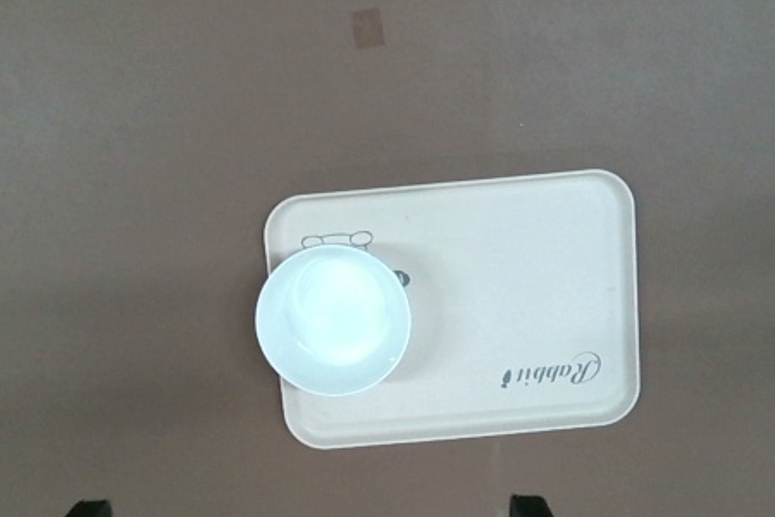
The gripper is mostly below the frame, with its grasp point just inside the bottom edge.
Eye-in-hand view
How far ahead of your fingertips is the white bowl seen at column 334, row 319, counting only the way the gripper faces?
Approximately 38.6 cm.

